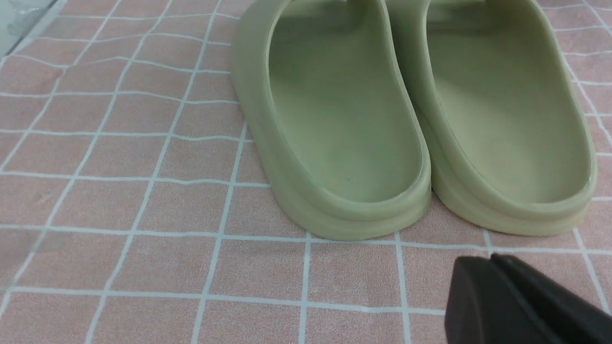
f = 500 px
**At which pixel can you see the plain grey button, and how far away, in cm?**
Plain grey button not found

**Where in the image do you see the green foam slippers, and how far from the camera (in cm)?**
(x=418, y=103), 30.2 cm

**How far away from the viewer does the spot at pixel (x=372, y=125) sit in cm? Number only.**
30.3

